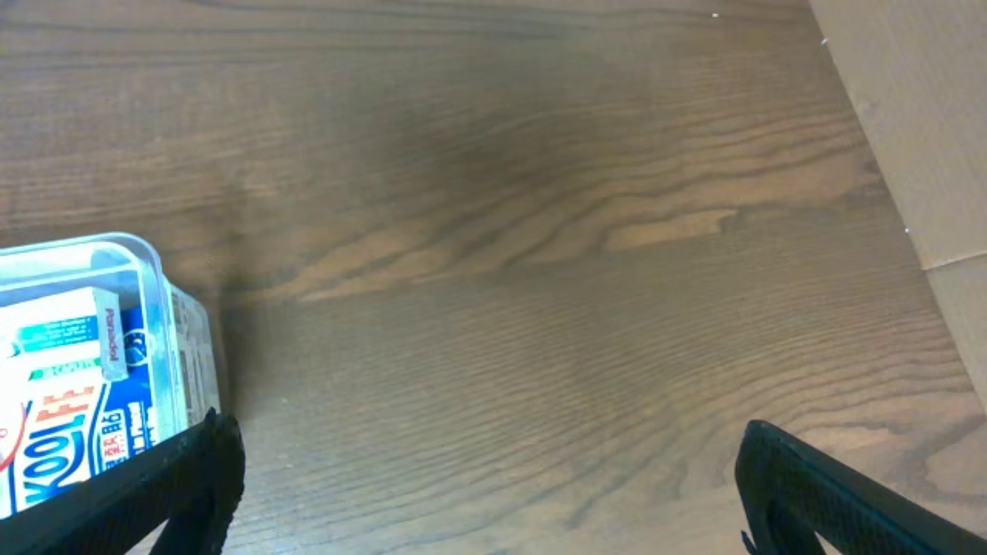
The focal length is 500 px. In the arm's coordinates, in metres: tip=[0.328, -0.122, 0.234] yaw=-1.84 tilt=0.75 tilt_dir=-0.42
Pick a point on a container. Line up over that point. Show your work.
Container: at (111, 261)
Going straight down, the gripper lands at: (434, 442)
Offset right in the picture: about -0.173 m
Offset up in the picture: about 0.086 m
Picture right, in the arm's axes = (cos(yaw), sin(yaw)) = (cos(-1.84), sin(-1.84)) = (-0.266, -0.964)
Picture up, in the arm's axes = (-sin(yaw), cos(yaw)) = (0.964, -0.266)
Move = offset right * picture right + offset up * picture up = -0.173 * (-0.266, -0.964) + 0.086 * (0.964, -0.266) = (0.129, 0.144) m
Goal = tip + move = (0.328, -0.122) + (0.129, 0.144) = (0.457, 0.022) m
Distance to move = sqrt(0.129^2 + 0.144^2) = 0.193 m
Lined up before moving (within 0.02 m)? 0.193 >= 0.02, so no
